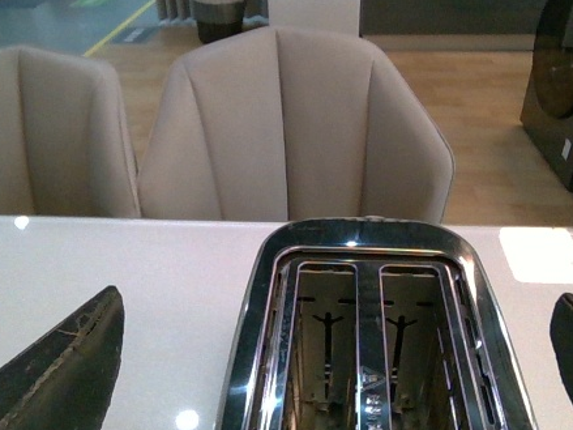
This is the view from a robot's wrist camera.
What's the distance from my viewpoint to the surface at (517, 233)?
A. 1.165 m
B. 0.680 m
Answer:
B
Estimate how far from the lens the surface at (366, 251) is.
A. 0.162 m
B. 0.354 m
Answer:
B
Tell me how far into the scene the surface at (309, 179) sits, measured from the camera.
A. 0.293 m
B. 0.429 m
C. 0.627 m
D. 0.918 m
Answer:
D
